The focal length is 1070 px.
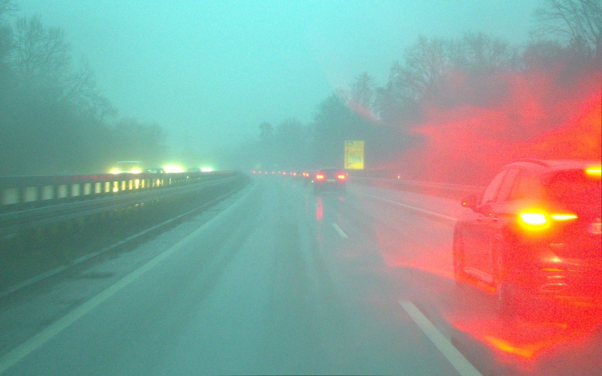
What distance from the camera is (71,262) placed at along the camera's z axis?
15.9 m

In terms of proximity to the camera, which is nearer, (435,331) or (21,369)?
(21,369)

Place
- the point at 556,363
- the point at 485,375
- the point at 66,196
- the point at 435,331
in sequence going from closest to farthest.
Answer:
the point at 485,375 < the point at 556,363 < the point at 435,331 < the point at 66,196

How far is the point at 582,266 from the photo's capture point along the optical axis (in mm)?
8862

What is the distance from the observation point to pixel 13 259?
49.9 ft

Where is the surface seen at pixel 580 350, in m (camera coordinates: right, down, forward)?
(2.32, 1.36, 8.84)

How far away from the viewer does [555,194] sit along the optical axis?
351 inches

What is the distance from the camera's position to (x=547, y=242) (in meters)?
9.06

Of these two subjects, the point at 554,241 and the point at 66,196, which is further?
the point at 66,196

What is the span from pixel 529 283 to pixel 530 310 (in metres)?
0.22

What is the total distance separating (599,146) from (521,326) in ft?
5.36

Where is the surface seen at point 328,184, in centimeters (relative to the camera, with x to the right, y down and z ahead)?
(174, 2, 6273)

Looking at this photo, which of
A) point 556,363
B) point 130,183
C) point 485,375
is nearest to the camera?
point 485,375

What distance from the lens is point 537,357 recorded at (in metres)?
8.85

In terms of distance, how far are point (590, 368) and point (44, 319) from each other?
206 inches

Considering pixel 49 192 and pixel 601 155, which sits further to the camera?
pixel 49 192

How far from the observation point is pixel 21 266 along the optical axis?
1359cm

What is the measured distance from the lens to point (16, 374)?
26.4 feet

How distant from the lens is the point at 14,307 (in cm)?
1162

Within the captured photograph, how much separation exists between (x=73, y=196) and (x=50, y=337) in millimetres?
12178

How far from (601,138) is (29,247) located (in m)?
9.29

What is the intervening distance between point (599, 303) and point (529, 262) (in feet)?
2.16

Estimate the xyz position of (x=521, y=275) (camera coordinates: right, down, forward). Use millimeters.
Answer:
(1895, 773, 9159)
